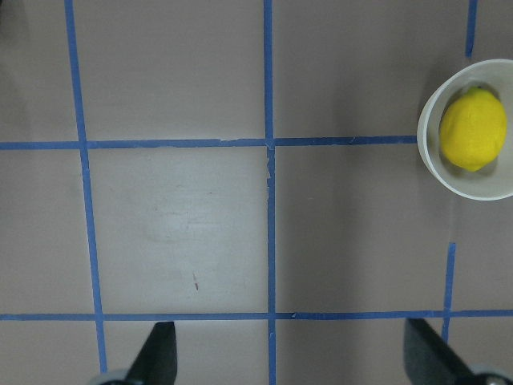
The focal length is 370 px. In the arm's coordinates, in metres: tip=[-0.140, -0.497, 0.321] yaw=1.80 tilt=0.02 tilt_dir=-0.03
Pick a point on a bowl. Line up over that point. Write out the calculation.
Bowl: at (481, 188)
Where the gripper would land: (271, 203)
Gap right in the picture ≈ 0.246 m
Gap up in the picture ≈ 0.020 m
Picture right, in the arm's axes = (cos(yaw), sin(yaw)) = (cos(1.80), sin(1.80)) = (-0.227, 0.974)
Picture up, in the arm's axes = (-sin(yaw), cos(yaw)) = (-0.974, -0.227)
Move = gap right * picture right + gap up * picture up = 0.246 * (-0.227, 0.974) + 0.020 * (-0.974, -0.227) = (-0.075, 0.235) m
New position = tip + move = (-0.140, -0.497) + (-0.075, 0.235) = (-0.215, -0.262) m
Distance to move = sqrt((-0.075)^2 + 0.235^2) = 0.247 m
Already lined up (within 0.02 m)? 0.247 >= 0.02, so no
